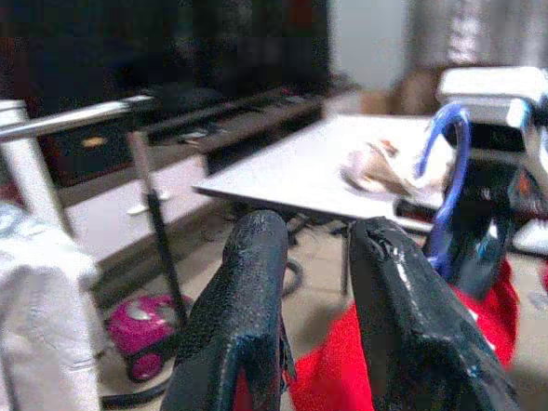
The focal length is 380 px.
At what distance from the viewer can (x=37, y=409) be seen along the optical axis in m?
0.48

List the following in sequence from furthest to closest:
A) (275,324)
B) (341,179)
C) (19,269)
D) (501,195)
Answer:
(341,179) → (19,269) → (501,195) → (275,324)

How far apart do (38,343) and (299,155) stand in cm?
58.1

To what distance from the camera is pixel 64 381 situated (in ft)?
1.52

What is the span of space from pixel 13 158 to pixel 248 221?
103.9cm

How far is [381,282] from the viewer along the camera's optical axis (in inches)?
2.79

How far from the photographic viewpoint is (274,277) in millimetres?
71

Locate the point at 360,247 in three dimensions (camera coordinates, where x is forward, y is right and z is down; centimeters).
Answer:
(8.4, 1.9, 0.9)

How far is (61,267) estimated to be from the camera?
440 mm

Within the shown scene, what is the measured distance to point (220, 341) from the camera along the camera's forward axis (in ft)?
0.19

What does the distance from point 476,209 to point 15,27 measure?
111.7 centimetres

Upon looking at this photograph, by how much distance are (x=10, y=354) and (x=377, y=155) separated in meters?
0.60

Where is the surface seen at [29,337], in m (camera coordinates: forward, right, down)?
(0.454, -0.287, 0.154)

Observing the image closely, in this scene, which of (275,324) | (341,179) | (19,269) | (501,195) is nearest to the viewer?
(275,324)

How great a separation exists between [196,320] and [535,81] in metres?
0.20

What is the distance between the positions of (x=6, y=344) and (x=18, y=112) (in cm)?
66.2

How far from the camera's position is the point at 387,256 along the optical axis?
7.3 cm

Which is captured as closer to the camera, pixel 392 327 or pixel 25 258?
pixel 392 327

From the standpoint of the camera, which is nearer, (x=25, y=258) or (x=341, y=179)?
(x=25, y=258)

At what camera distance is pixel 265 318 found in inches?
2.43

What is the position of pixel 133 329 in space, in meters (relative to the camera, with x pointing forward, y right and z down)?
(1.139, -0.416, 0.368)

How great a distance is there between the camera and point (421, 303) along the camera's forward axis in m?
0.06

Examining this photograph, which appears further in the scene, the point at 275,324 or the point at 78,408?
the point at 78,408
